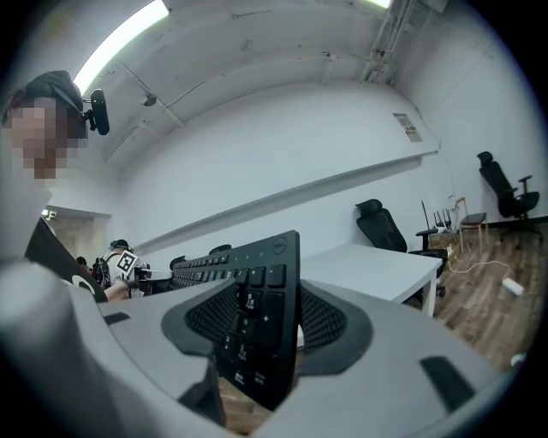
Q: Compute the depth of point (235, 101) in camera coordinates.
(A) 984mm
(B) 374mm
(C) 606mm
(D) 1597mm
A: A
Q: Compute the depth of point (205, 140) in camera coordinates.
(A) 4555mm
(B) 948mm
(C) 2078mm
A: B
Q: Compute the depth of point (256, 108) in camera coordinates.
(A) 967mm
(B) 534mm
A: A
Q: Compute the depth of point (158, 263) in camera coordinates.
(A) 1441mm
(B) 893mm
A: B
